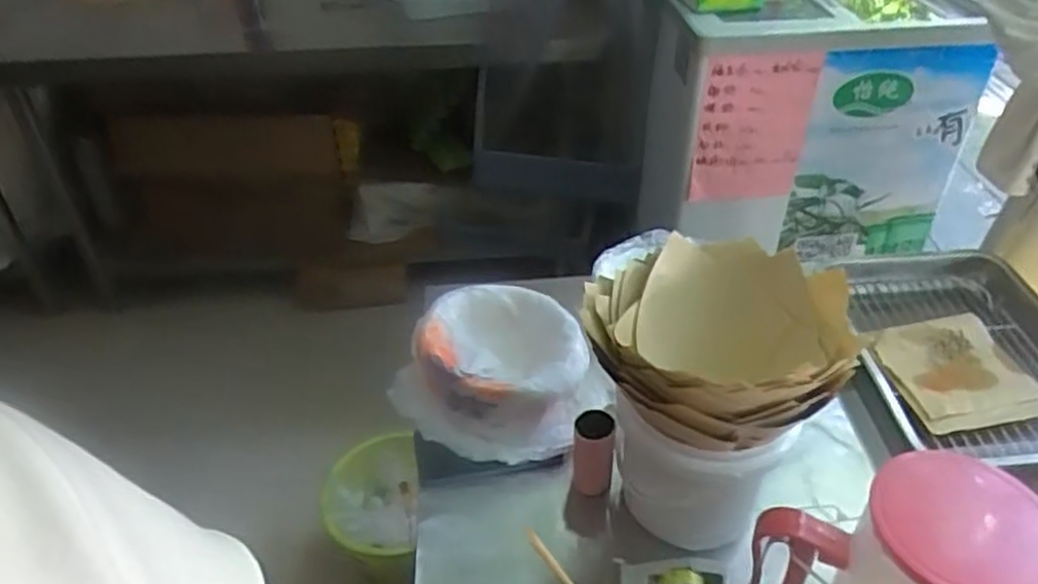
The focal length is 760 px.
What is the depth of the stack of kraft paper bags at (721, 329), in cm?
65.5
